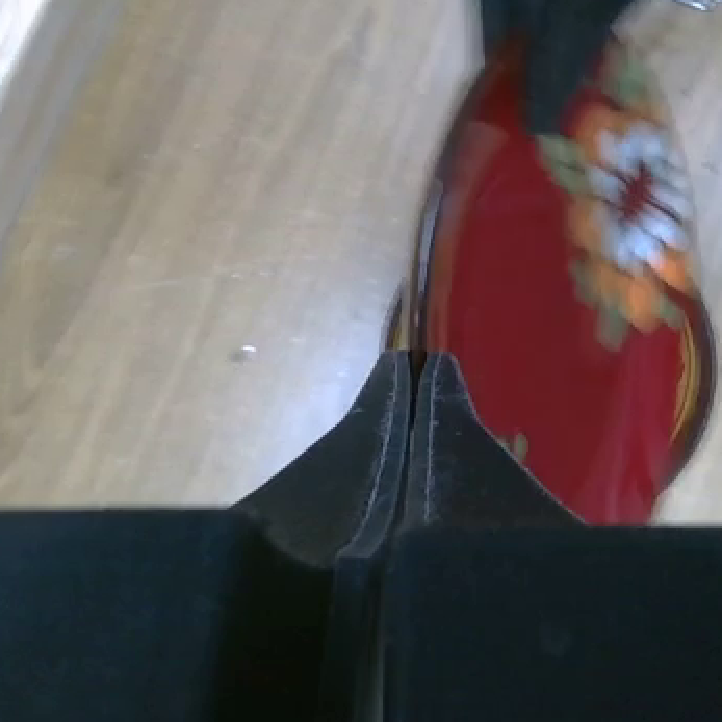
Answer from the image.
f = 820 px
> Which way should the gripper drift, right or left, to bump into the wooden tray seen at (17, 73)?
left
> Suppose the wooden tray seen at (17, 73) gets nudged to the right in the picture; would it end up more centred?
yes
